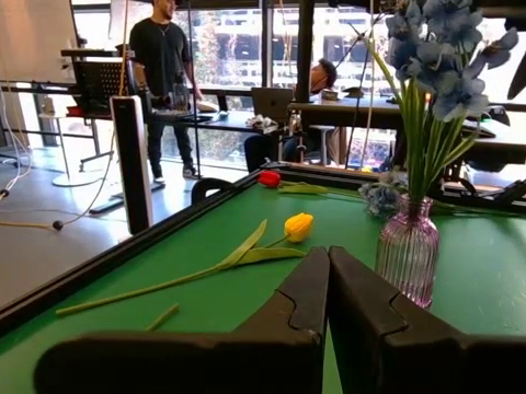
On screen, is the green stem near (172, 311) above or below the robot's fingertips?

below

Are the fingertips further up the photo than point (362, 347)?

yes

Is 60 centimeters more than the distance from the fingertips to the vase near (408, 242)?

yes

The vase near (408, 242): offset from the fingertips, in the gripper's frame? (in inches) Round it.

right by 4; down by 4; forward by 8

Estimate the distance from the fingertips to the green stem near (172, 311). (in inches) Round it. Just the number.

12

